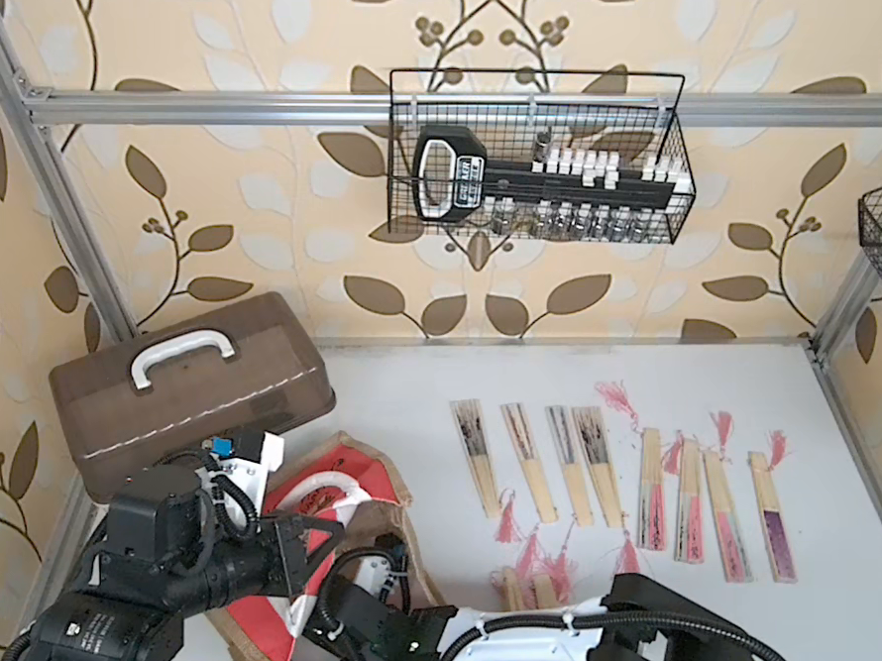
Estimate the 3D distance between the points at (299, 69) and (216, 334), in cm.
34.7
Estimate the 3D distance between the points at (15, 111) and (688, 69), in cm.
84.5
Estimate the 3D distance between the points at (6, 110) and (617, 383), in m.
0.932
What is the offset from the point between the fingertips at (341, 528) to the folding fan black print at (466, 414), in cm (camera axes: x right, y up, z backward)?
13.9, 11.0, -42.5
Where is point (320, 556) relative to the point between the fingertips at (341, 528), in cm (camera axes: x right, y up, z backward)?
-1.5, -2.1, 3.1
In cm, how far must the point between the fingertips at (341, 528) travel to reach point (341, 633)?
9.6
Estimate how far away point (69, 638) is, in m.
0.476
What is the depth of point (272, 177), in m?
1.031
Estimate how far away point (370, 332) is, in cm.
125.7
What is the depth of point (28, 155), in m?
0.966
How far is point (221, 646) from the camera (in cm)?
73.8
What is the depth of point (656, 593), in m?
0.550
